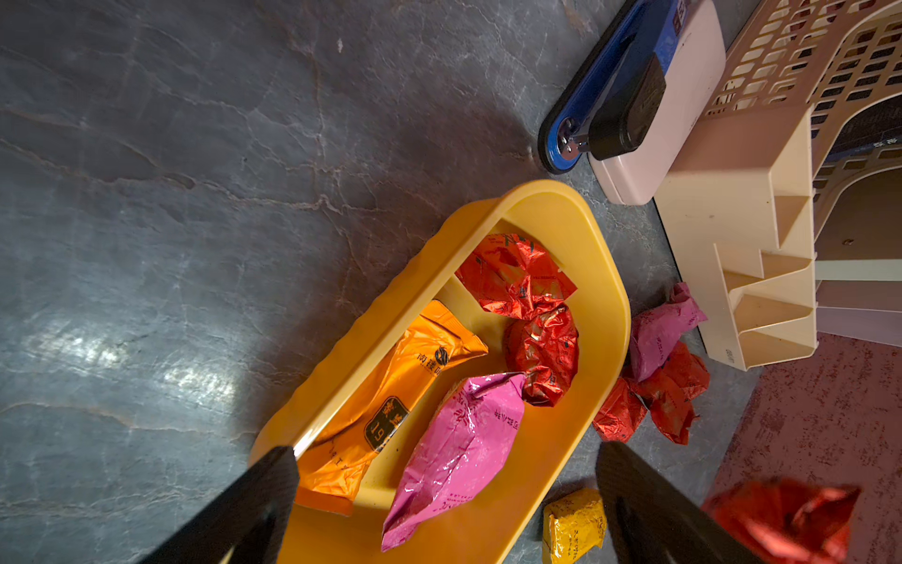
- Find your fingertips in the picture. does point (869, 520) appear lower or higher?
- lower
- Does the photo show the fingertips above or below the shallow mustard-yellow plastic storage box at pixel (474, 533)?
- above
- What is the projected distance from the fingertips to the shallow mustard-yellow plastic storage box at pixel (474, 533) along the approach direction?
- approx. 5.5 centimeters
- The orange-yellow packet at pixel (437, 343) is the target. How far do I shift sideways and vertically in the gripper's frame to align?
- left 0.6 centimeters, down 2.2 centimeters
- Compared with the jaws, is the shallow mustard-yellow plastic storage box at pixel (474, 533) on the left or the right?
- right
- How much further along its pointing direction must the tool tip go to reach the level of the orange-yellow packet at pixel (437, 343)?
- approx. 8.0 centimeters
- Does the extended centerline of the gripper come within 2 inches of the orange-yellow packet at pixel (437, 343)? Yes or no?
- yes
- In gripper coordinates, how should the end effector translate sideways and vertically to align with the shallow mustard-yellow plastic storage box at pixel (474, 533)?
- right 1.8 centimeters, down 15.1 centimeters
